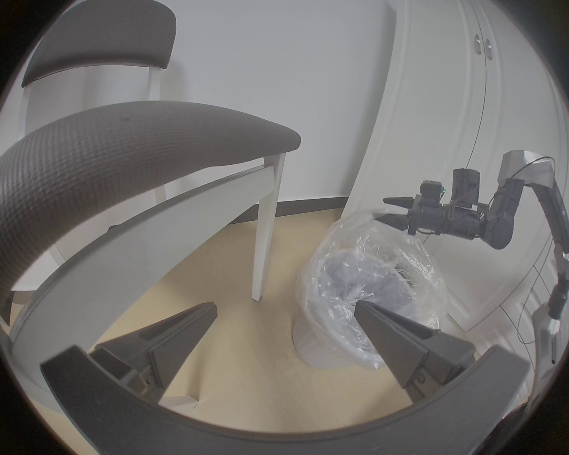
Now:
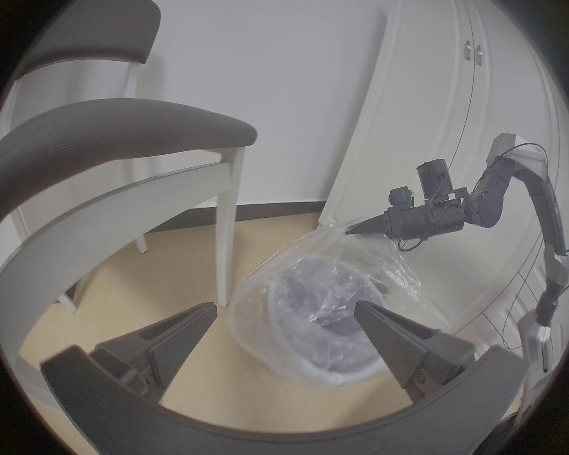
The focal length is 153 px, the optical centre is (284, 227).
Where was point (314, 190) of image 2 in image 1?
[335, 187]
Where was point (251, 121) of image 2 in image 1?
[273, 122]
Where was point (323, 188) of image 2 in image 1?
[344, 185]
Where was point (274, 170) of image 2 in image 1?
[297, 168]
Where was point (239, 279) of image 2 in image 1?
[269, 275]
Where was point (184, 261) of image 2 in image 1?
[216, 258]
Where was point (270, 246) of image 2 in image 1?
[296, 242]
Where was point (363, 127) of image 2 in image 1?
[383, 122]
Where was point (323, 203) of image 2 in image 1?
[345, 198]
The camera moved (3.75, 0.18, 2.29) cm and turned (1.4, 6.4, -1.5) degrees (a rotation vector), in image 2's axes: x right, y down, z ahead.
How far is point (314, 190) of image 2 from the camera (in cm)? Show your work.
Match in image 1: (335, 187)
Lens distortion: small
Corrected for the turn = (335, 187) rotated by (-1.4, -6.4, 1.5) degrees = (317, 193)
Disparity in x = 317 - 314 = 3 px, too small to triangulate
Depth by eye ≈ 95.9 cm
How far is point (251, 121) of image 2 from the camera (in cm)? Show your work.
Match in image 1: (273, 122)
Lens distortion: too large to triangulate
Depth by eye ≈ 51.6 cm
